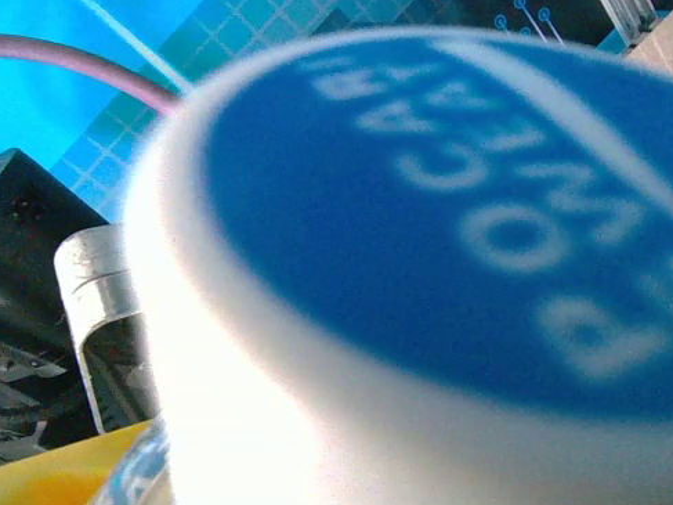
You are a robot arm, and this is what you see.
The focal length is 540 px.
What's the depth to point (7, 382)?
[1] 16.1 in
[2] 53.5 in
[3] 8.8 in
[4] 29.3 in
3
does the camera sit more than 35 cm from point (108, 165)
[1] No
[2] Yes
2
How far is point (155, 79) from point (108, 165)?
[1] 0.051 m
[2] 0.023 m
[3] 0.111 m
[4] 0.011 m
3
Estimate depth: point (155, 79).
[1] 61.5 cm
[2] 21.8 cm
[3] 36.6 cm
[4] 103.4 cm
1
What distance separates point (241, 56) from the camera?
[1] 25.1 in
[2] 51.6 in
1
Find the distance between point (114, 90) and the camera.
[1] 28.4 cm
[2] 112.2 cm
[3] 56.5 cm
3
